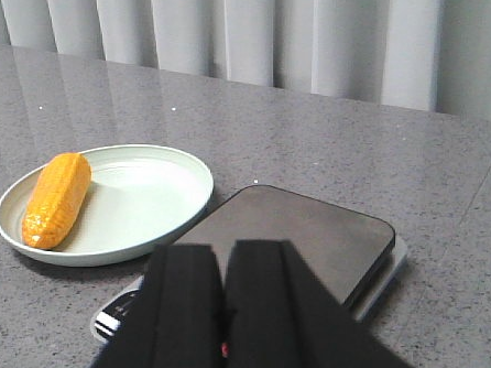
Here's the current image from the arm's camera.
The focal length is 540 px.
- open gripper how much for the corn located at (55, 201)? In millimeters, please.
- 47mm
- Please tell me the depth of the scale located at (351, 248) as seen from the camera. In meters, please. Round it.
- 0.39m
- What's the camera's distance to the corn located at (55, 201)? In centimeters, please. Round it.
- 48cm
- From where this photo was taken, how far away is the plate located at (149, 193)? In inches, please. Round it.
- 21in
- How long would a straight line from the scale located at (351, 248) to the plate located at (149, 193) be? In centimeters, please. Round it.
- 22cm
